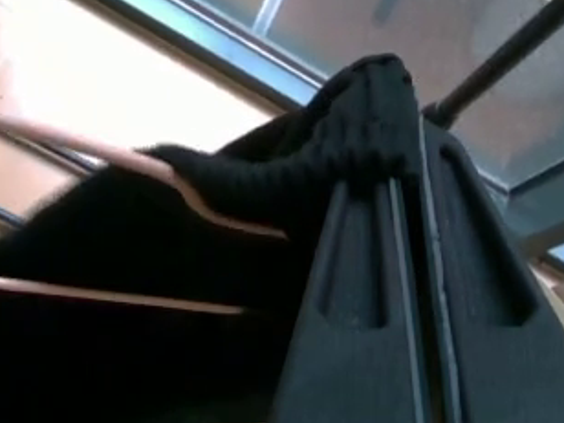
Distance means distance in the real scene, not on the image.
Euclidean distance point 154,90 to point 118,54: 0.1 meters
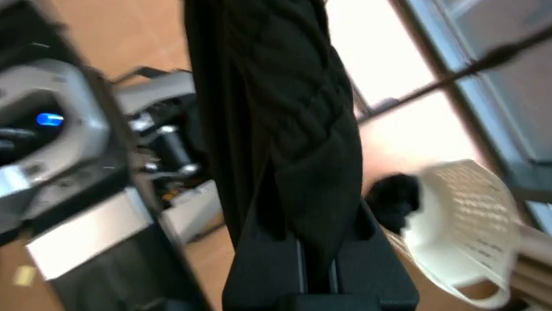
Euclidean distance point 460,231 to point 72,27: 1.7 meters
